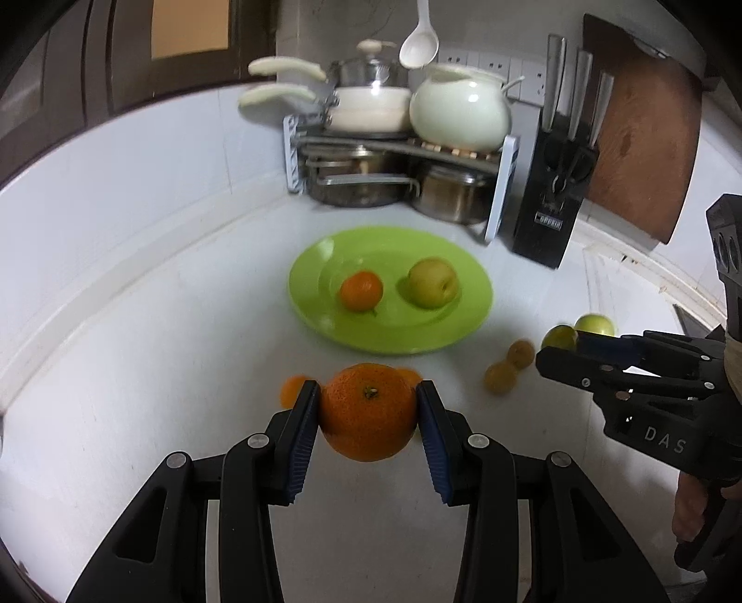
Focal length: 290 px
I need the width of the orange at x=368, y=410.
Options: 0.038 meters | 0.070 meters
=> 0.038 meters
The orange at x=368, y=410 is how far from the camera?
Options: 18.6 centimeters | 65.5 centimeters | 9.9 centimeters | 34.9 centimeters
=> 9.9 centimeters
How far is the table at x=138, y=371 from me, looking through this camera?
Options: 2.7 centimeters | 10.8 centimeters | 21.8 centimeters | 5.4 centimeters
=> 21.8 centimeters
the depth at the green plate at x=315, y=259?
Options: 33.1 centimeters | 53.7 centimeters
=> 33.1 centimeters
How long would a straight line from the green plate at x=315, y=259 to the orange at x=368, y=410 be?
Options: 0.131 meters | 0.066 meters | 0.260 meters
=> 0.260 meters
